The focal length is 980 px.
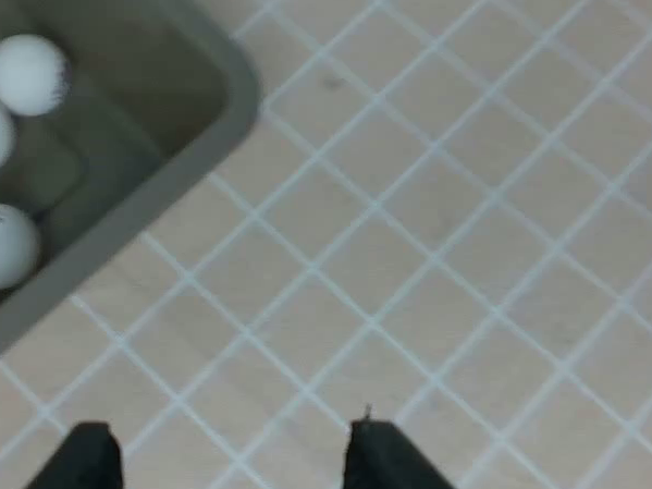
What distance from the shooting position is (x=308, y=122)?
1.718ft

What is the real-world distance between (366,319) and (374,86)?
0.132m

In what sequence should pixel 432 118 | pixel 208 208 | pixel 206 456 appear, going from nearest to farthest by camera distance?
pixel 206 456
pixel 208 208
pixel 432 118

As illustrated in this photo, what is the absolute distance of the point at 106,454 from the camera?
0.332 feet

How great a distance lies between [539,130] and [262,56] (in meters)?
0.153

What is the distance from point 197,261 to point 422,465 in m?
0.393

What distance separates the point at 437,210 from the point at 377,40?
104 mm

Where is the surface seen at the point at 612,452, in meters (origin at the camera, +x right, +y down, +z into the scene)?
(0.134, 0.098, 0.484)

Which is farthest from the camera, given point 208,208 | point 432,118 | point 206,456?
point 432,118

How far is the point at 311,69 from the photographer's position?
53.5 centimetres

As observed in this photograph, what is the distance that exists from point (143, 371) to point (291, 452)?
0.079m

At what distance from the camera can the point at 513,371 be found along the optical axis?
49.1 centimetres

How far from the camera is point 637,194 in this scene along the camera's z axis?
537 mm

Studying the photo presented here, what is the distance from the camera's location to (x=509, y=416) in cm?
48.2

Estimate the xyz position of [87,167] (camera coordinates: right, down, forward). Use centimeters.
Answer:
(-12.2, -4.0, 49.5)

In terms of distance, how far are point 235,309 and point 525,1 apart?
0.810ft

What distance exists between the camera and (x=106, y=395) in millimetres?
455

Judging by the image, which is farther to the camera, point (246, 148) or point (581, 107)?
point (581, 107)

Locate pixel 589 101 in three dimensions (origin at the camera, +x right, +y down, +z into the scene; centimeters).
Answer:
(14.1, -7.7, 55.3)

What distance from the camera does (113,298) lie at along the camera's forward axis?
47.2 cm

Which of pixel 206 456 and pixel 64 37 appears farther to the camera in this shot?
pixel 64 37

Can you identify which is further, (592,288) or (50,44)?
(592,288)

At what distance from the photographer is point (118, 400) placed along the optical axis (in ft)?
1.494
